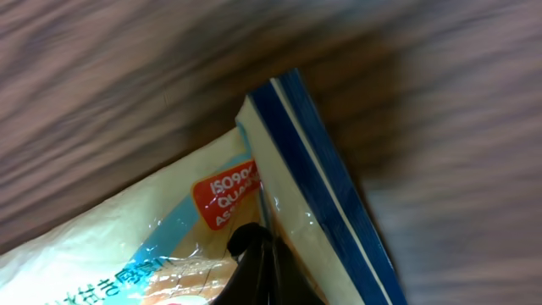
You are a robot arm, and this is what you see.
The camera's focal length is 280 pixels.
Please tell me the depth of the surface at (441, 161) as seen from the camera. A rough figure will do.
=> 3 inches
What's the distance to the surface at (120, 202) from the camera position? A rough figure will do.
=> 4 inches
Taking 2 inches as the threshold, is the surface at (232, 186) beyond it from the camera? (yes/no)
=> yes
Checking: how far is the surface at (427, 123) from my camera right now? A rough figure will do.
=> 3 inches
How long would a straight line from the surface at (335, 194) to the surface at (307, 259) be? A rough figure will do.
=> 1 inch
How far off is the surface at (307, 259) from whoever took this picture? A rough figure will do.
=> 3 inches
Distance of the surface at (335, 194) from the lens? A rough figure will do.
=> 3 inches
